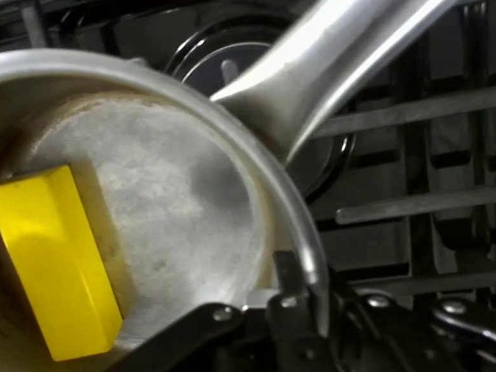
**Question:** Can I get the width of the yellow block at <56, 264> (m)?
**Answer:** 0.035 m

